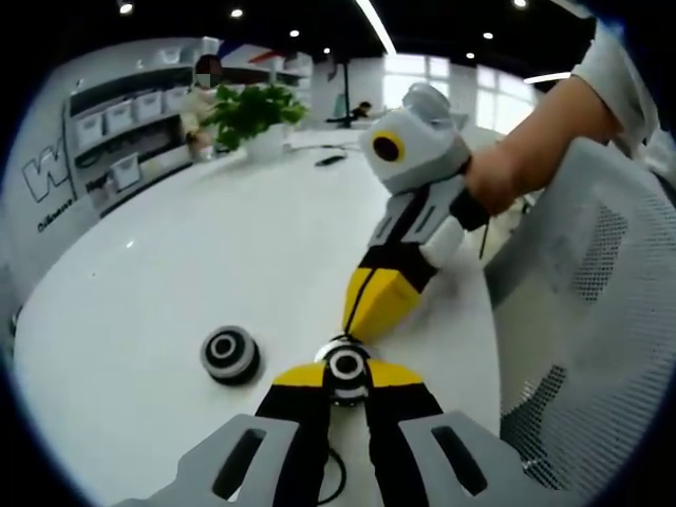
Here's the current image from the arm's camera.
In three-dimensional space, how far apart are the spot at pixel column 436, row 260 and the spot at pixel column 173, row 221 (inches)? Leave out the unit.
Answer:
18
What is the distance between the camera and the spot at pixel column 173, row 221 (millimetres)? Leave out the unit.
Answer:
357
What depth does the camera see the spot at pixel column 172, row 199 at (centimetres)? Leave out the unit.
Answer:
49
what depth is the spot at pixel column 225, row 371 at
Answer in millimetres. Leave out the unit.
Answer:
118
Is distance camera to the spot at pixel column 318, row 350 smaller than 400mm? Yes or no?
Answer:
Yes.
